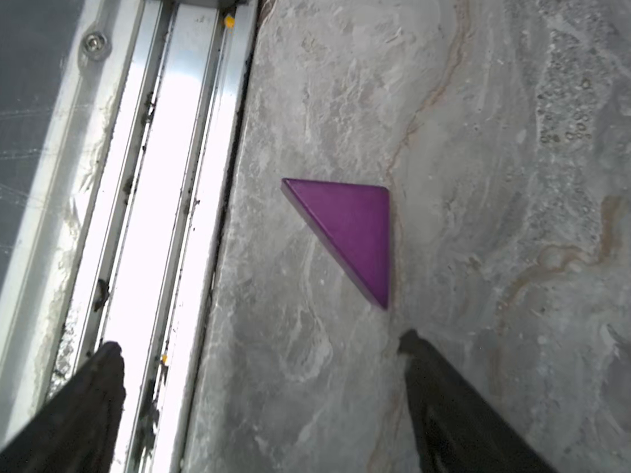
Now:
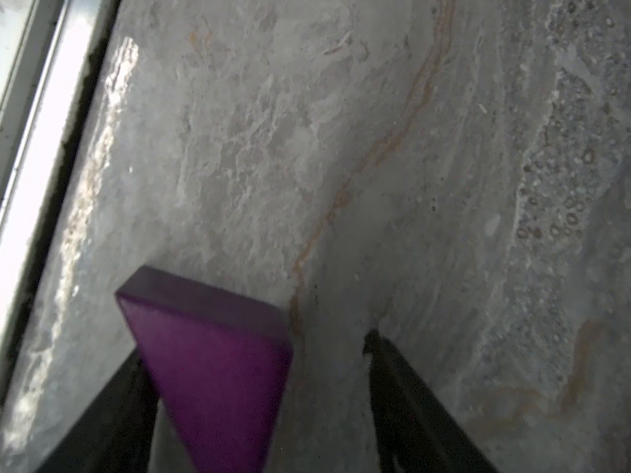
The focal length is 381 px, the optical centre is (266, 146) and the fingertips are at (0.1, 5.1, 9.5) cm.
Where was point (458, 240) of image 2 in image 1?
[498, 147]
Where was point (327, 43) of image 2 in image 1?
[387, 36]
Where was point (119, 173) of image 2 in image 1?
[270, 127]
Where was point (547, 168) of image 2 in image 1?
[556, 95]
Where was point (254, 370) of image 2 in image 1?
[371, 205]
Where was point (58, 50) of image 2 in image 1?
[224, 64]
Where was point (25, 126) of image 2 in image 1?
[208, 110]
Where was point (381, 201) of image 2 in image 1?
[439, 127]
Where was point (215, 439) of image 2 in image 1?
[355, 243]
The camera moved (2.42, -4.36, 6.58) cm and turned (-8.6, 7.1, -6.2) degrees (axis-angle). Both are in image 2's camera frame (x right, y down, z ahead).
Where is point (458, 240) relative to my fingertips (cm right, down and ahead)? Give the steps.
Same point in image 1: (498, 147)
Lens distortion: small
Corrected for the turn = (498, 147) rotated by (8.6, -7.1, 6.2) degrees = (440, 113)
Disparity in y = 113 - 240 = -127 px
Pixels from centre = 113 - 146 = -33 px
Depth = (focal length * move down - pixels from centre * move ahead) / disparity = (381 * (-4.36) - (-33) * 6.58) / (-127) = (-1661.16 - (-217.14)) / (-127) = -1444.02 / (-127) = 11.4 cm
Right of the camera ~ 5.8 cm
Down from the camera ~ 2.6 cm
From the fingertips = (right, down, depth) - fingertips = (5.8, 2.6, 11.4) - (0.1, 5.1, 9.5) = (5.7, -2.5, 1.9) cm
Between the fingers? no
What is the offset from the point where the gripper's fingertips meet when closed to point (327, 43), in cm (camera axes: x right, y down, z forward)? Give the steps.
Same point in image 1: (387, 36)
Lens distortion: small
Corrected for the turn = (387, 36) rotated by (8.6, -7.1, 6.2) degrees = (356, -12)
Disparity in y = -12 - 43 = -55 px
Pixels from centre = -12 - 146 = -158 px
Depth = (focal length * move down - pixels from centre * move ahead) / disparity = (381 * (-4.36) - (-158) * 6.58) / (-55) = (-1661.16 - (-1039.64)) / (-55) = -621.52 / (-55) = 11.3 cm
Right of the camera ~ 1.8 cm
Down from the camera ~ -2.8 cm
From the fingertips = (right, down, depth) - fingertips = (1.8, -2.8, 11.3) - (0.1, 5.1, 9.5) = (1.7, -7.9, 1.8) cm
Between the fingers? no
